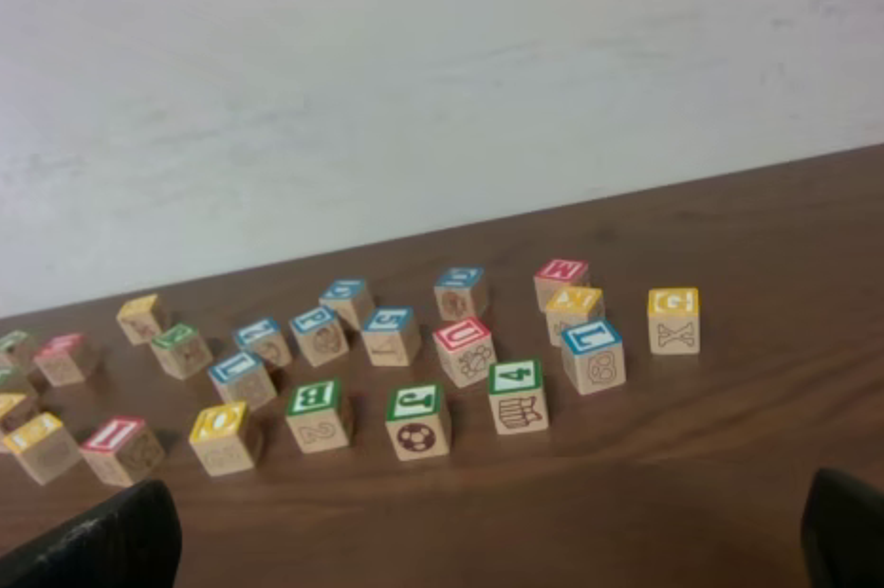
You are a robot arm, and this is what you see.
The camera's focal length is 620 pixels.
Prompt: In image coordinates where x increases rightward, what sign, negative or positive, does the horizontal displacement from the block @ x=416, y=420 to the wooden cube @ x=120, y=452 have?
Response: negative

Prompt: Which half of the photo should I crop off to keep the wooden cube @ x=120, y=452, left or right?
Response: right

